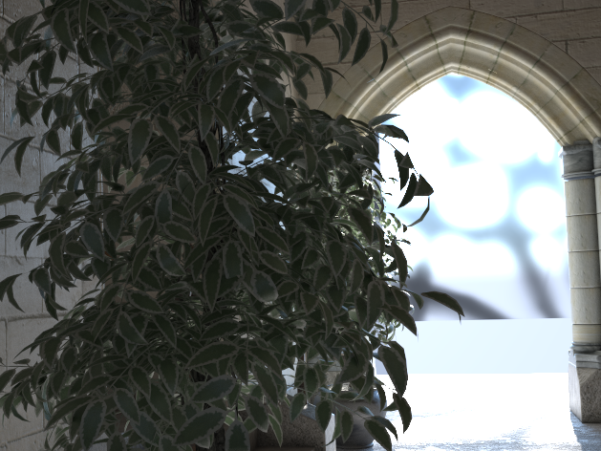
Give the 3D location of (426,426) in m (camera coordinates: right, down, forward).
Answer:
(0.78, 1.24, 5.27)

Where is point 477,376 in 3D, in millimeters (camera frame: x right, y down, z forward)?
(1654, 1424, 8062)

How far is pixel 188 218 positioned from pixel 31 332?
100 cm

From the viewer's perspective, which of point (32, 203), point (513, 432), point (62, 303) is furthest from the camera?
point (513, 432)

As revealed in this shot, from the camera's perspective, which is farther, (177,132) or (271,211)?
(271,211)

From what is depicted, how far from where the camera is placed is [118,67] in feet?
4.40

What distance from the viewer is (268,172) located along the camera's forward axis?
1428mm

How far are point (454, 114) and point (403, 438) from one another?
3.44 m

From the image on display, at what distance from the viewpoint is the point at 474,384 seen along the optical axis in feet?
24.4

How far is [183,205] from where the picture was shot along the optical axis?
113 cm

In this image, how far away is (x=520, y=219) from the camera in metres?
7.28

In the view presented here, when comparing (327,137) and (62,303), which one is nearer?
(327,137)

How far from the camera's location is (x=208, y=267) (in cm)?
112

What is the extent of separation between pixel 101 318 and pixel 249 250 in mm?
217

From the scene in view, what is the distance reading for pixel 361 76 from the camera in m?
5.71

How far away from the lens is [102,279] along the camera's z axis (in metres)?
1.15

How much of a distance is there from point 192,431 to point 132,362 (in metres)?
0.16

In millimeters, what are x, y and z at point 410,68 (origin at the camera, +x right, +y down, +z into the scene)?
(738, -1061, 5791)

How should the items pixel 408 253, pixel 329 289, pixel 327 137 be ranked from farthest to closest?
pixel 408 253
pixel 327 137
pixel 329 289

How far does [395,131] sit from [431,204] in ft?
20.2

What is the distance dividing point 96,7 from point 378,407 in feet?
12.2

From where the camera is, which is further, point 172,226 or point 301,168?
point 301,168

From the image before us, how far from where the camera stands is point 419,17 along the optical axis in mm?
5663
